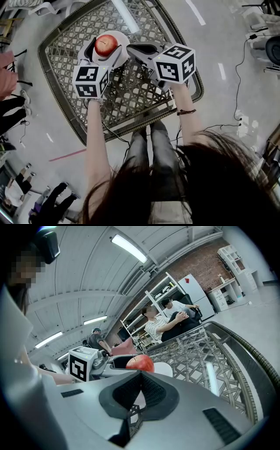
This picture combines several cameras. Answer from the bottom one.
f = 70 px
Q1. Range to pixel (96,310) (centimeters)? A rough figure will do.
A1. 256 cm

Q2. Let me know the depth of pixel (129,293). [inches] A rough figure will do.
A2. 101 in

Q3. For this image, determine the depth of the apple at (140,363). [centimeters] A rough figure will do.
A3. 16 cm

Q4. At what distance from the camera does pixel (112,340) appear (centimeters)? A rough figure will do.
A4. 489 cm

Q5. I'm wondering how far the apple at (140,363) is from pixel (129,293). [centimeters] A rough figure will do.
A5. 322 cm

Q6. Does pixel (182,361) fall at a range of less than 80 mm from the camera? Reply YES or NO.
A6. NO

